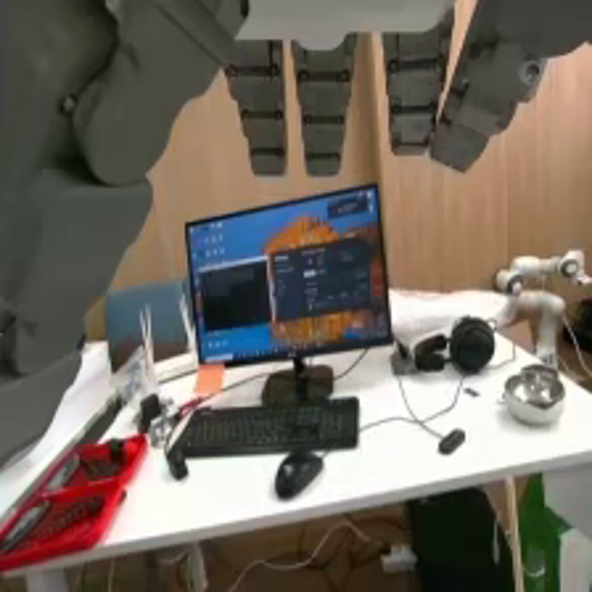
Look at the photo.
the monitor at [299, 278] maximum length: 541 mm
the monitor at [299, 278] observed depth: 985 mm
